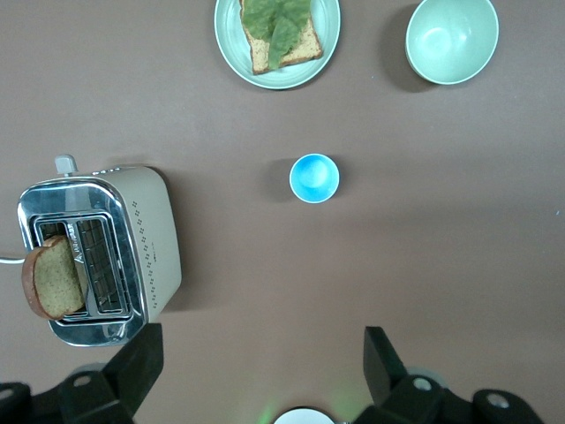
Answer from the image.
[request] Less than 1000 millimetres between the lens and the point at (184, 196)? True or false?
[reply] true
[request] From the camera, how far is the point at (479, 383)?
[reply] 702 millimetres
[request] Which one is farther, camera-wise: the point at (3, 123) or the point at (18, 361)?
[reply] the point at (18, 361)
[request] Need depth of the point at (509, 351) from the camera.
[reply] 682 millimetres
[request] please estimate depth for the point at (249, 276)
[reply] 662 millimetres
